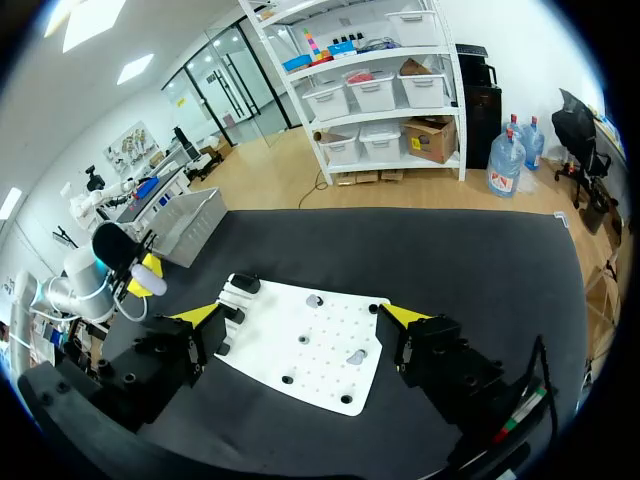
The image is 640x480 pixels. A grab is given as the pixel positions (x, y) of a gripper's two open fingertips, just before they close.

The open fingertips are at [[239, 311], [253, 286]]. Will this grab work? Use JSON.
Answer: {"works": false, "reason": "finger_hits_object"}

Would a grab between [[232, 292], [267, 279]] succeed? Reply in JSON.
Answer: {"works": true}

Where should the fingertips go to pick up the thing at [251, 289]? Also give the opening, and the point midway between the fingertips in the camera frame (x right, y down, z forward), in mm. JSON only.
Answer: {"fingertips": [[243, 298], [254, 275]], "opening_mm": 48, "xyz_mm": [-103, 94, 352]}

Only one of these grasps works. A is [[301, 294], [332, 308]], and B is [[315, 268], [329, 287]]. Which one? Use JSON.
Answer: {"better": "A", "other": "misses"}

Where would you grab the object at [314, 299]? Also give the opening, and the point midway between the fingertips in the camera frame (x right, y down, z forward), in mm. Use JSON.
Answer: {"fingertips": [[296, 308], [334, 294]], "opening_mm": 59, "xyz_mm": [10, 97, 287]}

